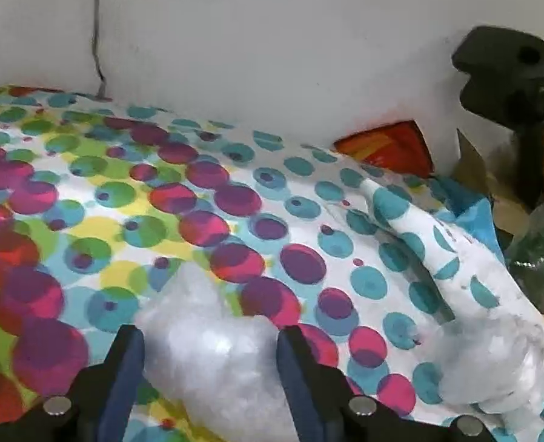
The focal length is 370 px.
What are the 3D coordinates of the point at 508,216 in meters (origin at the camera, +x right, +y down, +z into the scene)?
(0.211, -0.006, 0.281)

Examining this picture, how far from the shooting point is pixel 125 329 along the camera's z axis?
0.347 feet

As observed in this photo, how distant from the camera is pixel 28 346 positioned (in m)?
0.122

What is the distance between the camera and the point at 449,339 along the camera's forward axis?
168mm

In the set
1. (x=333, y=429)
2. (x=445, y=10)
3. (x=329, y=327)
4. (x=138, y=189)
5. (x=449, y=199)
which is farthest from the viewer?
(x=449, y=199)

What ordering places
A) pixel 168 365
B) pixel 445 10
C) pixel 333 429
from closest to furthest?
pixel 333 429 → pixel 168 365 → pixel 445 10

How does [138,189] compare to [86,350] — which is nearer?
[86,350]

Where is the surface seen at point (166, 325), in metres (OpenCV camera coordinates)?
(-0.035, 0.036, 0.120)

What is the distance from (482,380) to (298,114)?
24.0cm

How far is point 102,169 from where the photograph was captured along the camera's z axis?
0.712ft

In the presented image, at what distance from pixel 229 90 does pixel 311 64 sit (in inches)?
2.72

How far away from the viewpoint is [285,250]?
20.9cm

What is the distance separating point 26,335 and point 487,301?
23.3 cm

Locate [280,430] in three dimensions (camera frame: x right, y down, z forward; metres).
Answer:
(0.005, 0.071, 0.112)

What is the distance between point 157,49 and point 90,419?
10.71 inches

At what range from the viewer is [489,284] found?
190 millimetres

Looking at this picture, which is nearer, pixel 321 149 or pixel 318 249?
pixel 318 249

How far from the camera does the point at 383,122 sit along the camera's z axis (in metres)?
0.306

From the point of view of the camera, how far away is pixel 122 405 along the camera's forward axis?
81mm

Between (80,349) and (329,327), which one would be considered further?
(329,327)

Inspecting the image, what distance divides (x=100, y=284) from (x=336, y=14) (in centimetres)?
24.5

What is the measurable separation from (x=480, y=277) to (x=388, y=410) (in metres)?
0.152

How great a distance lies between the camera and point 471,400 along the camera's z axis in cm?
15.0
